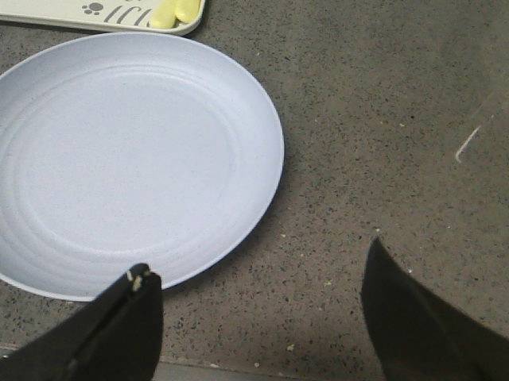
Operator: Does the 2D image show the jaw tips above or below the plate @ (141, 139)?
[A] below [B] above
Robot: A
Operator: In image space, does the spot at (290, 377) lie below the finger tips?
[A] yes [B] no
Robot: A
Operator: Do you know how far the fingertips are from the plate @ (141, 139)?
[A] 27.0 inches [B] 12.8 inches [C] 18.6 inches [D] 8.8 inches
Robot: D
